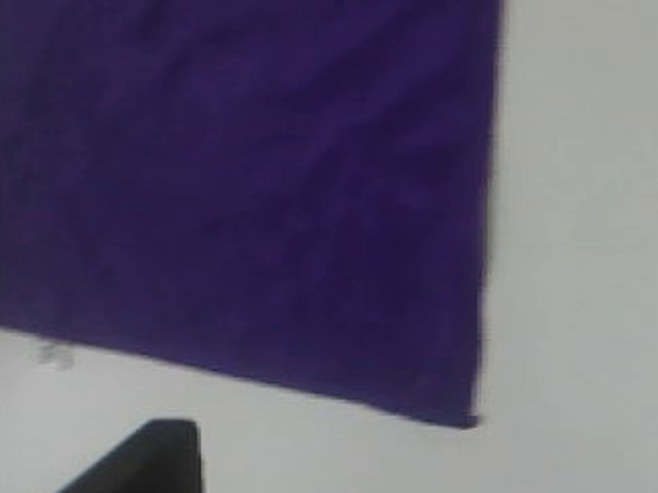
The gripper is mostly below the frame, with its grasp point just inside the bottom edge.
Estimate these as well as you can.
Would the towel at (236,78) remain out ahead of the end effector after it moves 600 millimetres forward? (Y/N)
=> N
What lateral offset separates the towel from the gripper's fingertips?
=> 94 millimetres left
